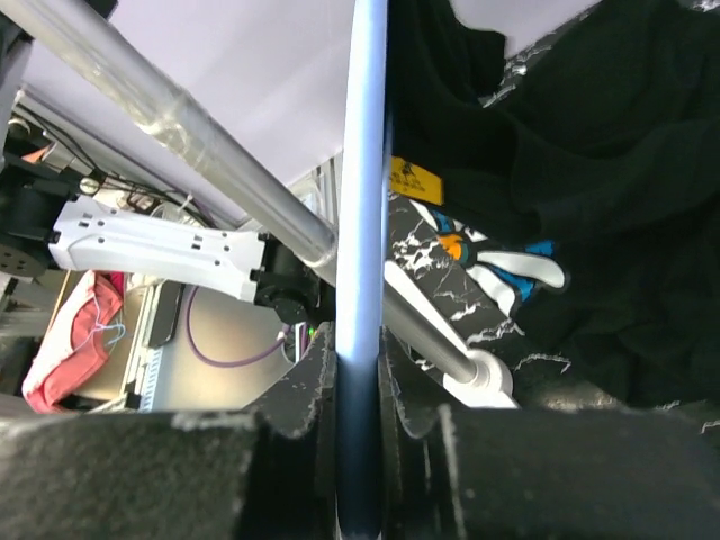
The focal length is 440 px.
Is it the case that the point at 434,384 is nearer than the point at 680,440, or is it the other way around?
the point at 680,440

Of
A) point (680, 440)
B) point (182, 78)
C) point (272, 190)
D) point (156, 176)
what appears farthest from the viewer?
point (156, 176)

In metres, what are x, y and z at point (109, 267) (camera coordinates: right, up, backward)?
(-0.252, 0.008, -0.432)

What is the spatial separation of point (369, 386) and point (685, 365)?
30.9cm

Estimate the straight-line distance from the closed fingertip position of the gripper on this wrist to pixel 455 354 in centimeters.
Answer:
22.4

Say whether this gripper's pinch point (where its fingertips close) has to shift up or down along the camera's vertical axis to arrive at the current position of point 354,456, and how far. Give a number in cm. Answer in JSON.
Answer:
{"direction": "down", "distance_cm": 2.2}

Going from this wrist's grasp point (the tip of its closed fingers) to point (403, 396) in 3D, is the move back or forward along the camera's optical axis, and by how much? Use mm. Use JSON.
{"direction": "back", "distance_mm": 64}

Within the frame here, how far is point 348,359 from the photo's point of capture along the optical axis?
0.360 ft

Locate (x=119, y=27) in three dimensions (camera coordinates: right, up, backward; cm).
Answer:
(-31.8, 32.1, -56.5)

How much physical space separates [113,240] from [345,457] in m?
0.402

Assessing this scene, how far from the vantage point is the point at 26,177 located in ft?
1.355

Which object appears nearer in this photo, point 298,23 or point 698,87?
point 698,87

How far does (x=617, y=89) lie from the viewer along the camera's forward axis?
0.468m

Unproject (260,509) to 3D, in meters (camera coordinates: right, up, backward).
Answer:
(-0.011, -0.025, -0.046)

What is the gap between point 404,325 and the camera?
11.85 inches

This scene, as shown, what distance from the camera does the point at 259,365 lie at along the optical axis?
631 millimetres

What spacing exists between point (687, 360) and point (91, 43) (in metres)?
0.386

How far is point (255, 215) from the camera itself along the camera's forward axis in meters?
0.207

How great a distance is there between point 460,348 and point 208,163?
1.073ft

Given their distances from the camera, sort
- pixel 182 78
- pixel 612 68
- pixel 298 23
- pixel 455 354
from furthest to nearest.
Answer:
pixel 182 78
pixel 298 23
pixel 612 68
pixel 455 354

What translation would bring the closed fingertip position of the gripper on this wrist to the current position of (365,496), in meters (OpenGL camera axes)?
(0.002, -0.031, 0.051)

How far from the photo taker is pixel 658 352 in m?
0.324

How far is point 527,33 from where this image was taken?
591 mm

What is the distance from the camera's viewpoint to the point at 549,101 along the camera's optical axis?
518 mm

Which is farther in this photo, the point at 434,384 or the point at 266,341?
the point at 266,341

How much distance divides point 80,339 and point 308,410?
141.7 cm

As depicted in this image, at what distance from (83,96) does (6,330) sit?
210.6 cm
